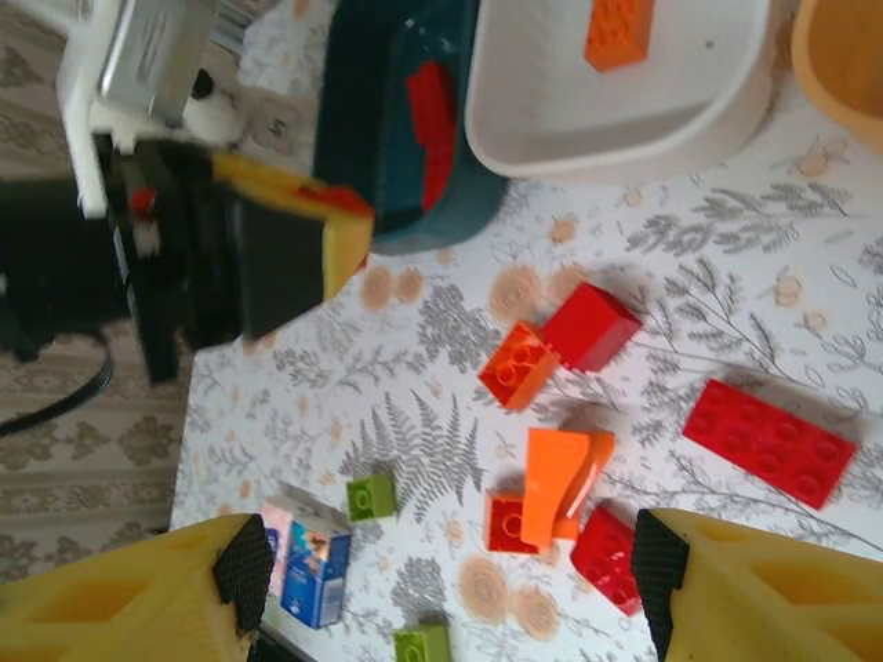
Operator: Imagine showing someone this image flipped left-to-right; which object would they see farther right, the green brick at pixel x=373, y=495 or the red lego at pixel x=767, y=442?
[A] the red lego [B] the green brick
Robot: B
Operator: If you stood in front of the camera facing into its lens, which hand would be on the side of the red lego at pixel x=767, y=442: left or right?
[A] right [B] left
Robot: B
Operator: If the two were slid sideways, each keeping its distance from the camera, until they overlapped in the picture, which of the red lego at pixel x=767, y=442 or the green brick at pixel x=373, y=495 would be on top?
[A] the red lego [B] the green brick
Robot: A
